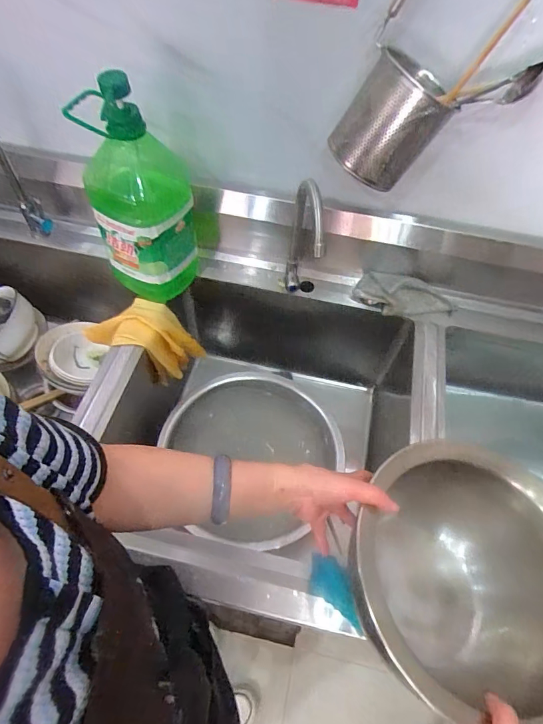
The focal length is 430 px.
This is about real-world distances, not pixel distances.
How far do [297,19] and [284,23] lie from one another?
0.076 feet

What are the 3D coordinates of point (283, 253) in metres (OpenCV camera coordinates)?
(0.025, -0.234, 0.923)

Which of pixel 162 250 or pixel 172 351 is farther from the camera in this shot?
pixel 172 351

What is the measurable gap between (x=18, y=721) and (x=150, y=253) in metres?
0.674

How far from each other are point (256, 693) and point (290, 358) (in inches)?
35.37

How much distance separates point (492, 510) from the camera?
1.784 ft

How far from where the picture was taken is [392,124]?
1.944ft

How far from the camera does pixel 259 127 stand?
77.1cm

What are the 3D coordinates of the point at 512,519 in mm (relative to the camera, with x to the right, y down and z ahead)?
(295, 193, 522)

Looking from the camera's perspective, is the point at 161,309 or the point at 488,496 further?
the point at 161,309

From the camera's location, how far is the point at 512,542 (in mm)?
518

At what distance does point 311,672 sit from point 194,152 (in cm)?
136.7

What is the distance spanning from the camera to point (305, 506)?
467 mm

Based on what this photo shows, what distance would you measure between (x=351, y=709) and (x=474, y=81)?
55.43 inches

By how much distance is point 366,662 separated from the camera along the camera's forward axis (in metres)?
1.233

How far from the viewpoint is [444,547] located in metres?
0.586

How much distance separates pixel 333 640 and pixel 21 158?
59.38 inches

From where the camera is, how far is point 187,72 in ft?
2.351

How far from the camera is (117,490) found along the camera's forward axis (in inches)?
16.61

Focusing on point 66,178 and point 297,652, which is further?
point 297,652

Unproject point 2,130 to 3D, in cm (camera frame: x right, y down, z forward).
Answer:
(-54.3, -46.9, 86.2)

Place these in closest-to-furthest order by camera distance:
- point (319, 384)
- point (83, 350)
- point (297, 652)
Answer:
point (83, 350)
point (319, 384)
point (297, 652)

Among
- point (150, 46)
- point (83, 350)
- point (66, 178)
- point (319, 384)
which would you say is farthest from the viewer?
point (319, 384)
